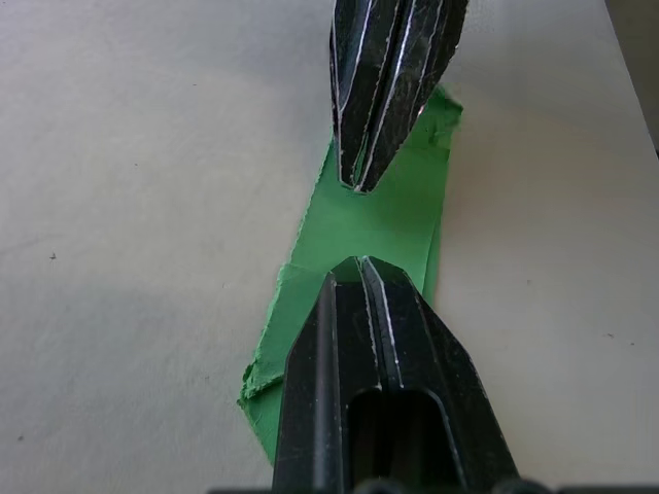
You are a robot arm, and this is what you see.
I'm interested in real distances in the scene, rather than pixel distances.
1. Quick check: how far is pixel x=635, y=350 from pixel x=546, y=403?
33 mm
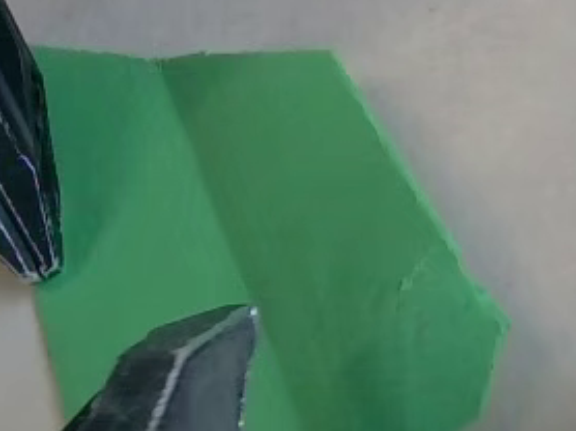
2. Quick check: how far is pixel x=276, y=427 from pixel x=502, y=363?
35 mm
